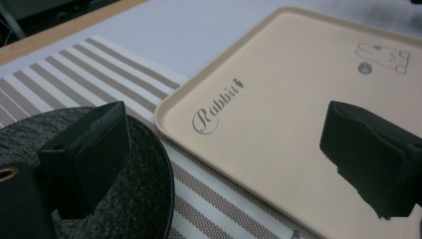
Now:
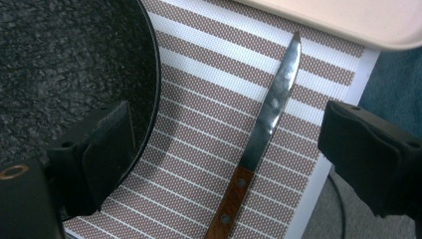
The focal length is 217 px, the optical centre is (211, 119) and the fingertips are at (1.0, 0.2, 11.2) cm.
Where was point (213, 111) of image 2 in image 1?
out of view
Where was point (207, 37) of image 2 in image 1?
[222, 217]
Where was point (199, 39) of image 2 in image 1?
[213, 216]
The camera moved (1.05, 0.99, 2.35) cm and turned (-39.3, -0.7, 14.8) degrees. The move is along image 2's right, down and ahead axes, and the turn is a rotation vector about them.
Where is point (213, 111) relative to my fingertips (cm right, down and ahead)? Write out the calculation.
Match in image 1: out of view, so can't triangulate
Depth by eye ≈ 16.3 cm
Right of the camera = (x - centre x) · depth / focal length = (213 - 211) · 16.3 / 217 = 0.2 cm
Down from the camera = (y - centre y) · depth / focal length = (111 - 119) · 16.3 / 217 = -0.6 cm
Offset = (right, down, depth) - fingertips = (0.2, -0.6, 16.3) - (1.0, 0.2, 11.2) = (-0.8, -0.8, 5.1) cm
Would the fingertips close on that exact spot? no
